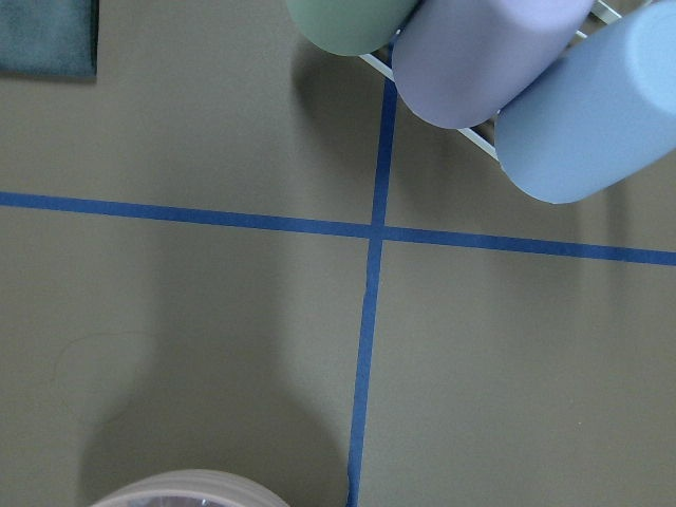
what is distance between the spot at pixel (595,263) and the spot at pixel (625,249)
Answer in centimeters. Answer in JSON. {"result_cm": 2.5}
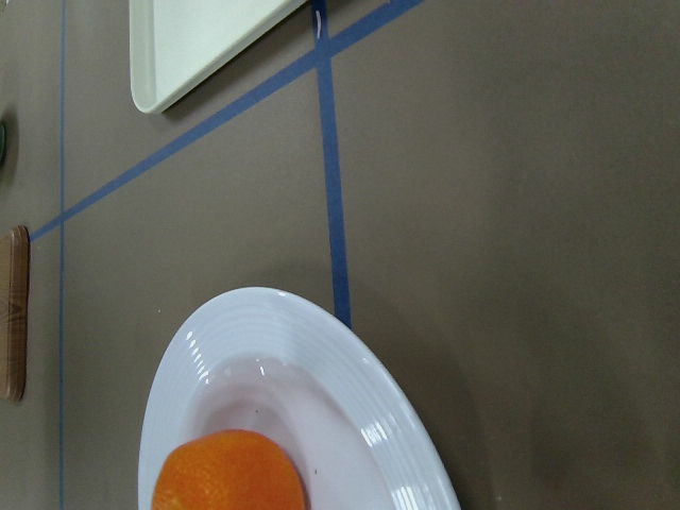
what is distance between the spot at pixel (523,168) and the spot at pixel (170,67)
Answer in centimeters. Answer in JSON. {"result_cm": 28.4}
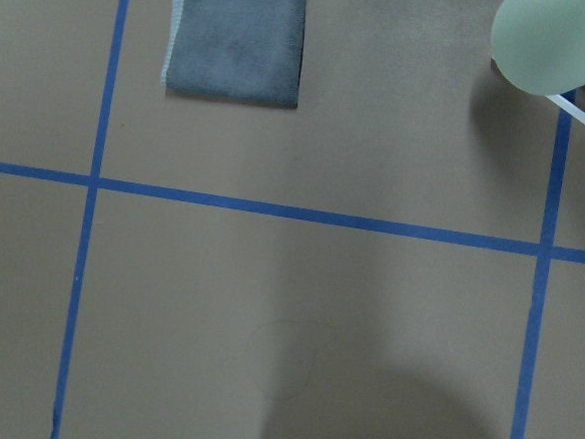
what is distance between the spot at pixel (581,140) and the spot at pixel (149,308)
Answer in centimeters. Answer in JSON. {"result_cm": 39.1}
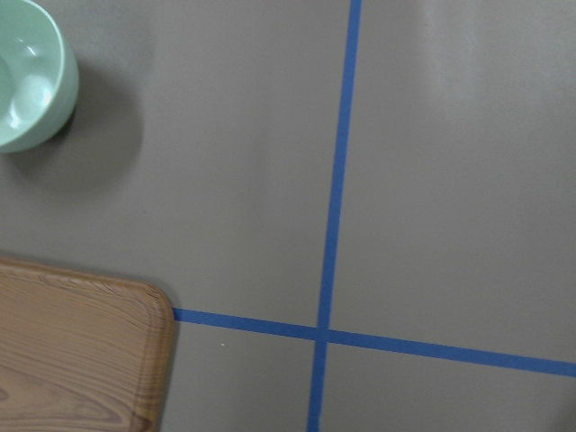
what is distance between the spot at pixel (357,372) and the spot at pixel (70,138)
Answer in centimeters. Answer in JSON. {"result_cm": 32.4}
